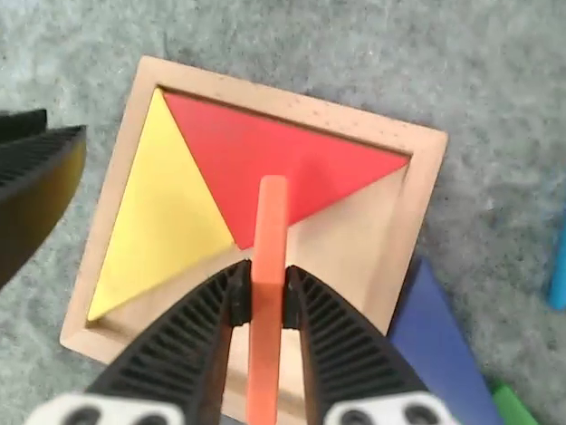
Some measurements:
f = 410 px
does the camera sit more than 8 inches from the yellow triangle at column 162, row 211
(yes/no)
no
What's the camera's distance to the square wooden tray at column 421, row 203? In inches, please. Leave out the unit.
5.5
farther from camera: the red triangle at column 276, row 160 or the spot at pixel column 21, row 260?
red triangle at column 276, row 160
